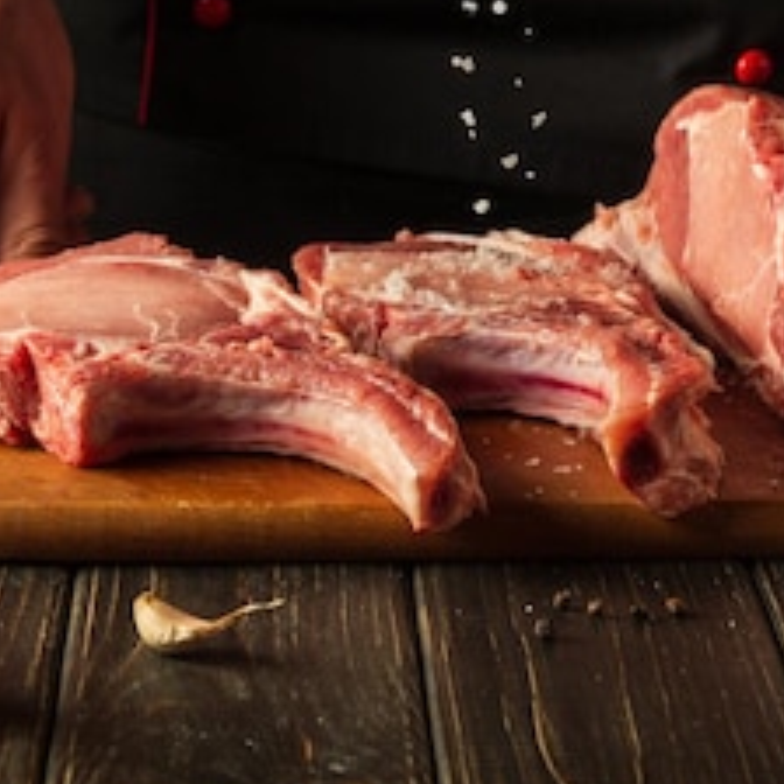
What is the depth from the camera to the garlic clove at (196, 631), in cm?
77.8
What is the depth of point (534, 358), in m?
0.890
